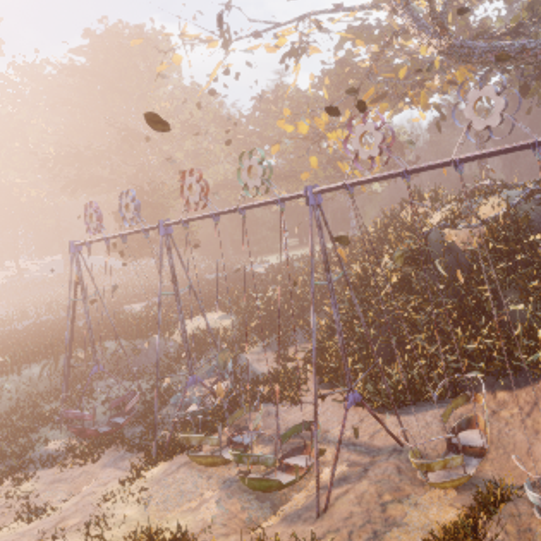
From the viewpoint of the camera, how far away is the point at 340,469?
1346 centimetres

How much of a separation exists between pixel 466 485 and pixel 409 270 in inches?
300

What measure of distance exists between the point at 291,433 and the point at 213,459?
2.03 m

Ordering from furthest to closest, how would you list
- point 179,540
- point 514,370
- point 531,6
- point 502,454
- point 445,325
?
point 531,6
point 445,325
point 514,370
point 502,454
point 179,540

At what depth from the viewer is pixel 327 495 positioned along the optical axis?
37.6ft

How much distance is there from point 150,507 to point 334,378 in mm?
6790

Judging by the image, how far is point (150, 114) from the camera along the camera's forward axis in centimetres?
735

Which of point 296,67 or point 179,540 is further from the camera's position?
point 296,67

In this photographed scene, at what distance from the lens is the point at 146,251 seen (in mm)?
48445

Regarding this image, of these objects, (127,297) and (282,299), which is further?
(127,297)

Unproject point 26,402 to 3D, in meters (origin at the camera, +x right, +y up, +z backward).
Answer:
(-9.85, -5.19, -25.84)

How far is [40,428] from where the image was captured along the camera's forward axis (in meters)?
21.3

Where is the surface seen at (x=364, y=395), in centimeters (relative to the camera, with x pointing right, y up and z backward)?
(280, -344, -1608)

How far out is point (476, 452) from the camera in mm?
11721

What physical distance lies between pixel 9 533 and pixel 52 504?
4.92 feet

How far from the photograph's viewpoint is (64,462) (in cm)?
1809

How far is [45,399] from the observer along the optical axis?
2528cm

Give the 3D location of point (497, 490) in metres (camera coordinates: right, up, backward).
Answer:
(4.16, -3.89, -10.16)

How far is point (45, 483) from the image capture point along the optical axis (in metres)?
16.9

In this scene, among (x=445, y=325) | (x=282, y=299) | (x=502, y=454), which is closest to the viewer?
(x=502, y=454)

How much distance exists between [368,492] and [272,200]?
20.9 feet

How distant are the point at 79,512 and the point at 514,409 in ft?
34.4

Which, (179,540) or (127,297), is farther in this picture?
(127,297)
